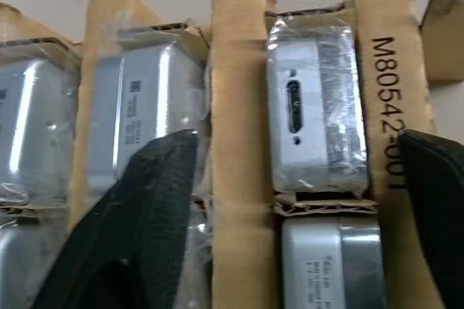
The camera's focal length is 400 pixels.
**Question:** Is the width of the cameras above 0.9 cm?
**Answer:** yes

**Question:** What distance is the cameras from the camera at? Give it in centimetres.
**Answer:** The depth is 9.9 cm.

